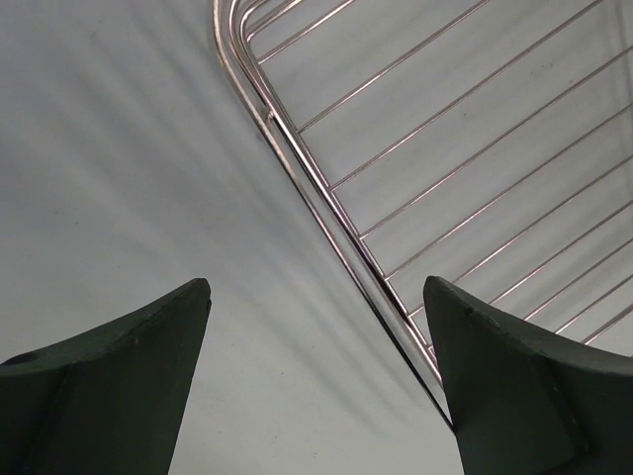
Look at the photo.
1. nearer the camera? the point at column 451, row 58 or the point at column 452, row 374
the point at column 452, row 374
2. Guess how far the point at column 578, row 359 is from the lens.
6.8 cm
3. The point at column 448, row 167 from the point at column 578, row 359, distance?
16.0 cm
